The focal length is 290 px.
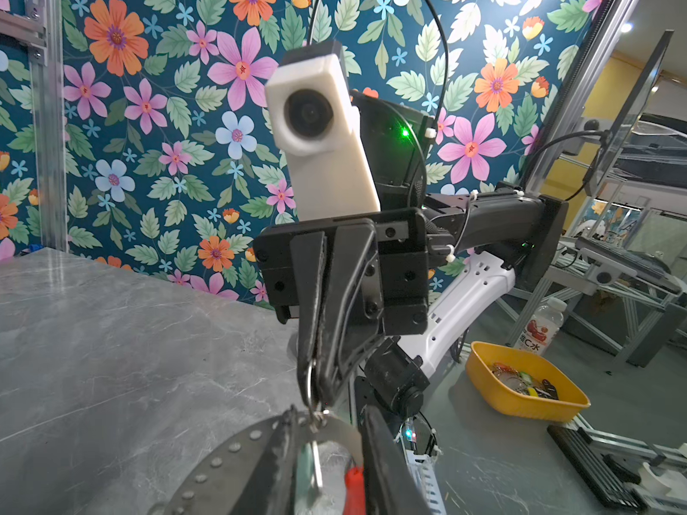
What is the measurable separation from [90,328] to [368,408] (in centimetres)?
58.4

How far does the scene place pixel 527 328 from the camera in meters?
0.816

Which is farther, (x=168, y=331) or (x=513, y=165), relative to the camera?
(x=513, y=165)

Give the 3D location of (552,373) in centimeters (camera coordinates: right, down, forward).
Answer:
(51.7, 26.9, 73.2)

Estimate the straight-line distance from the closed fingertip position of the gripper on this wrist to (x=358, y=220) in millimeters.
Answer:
107

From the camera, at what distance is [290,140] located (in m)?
0.134

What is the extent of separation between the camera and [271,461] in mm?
69

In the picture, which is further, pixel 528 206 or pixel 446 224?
pixel 528 206

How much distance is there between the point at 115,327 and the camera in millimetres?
489

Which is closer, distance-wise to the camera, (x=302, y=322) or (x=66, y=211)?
(x=302, y=322)

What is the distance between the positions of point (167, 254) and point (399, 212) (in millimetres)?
710

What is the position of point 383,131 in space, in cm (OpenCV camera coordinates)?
(2.8, -8.5, 21.1)

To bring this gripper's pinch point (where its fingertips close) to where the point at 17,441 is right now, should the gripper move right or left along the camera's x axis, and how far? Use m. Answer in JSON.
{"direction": "left", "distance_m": 0.363}

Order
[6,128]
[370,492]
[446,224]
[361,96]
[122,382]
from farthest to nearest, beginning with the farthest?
[6,128]
[122,382]
[446,224]
[361,96]
[370,492]

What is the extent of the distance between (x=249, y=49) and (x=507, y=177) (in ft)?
1.981

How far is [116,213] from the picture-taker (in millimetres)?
661

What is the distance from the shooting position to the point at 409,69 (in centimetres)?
58.5

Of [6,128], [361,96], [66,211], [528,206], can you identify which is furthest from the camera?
[66,211]

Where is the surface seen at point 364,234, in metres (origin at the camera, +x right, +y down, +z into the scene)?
(0.010, -0.011, 0.149)

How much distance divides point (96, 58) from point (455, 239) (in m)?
0.753

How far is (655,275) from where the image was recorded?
48.4cm

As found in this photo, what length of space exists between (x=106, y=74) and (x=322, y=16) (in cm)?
44.9

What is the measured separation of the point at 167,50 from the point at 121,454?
65.3 cm

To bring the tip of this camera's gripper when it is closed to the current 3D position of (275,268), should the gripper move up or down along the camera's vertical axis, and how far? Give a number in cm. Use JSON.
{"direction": "up", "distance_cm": 4.5}

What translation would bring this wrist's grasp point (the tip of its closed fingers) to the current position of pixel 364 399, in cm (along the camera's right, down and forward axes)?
(4.0, 18.6, 42.0)

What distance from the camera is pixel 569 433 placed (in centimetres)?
60.5

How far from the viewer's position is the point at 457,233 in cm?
29.5
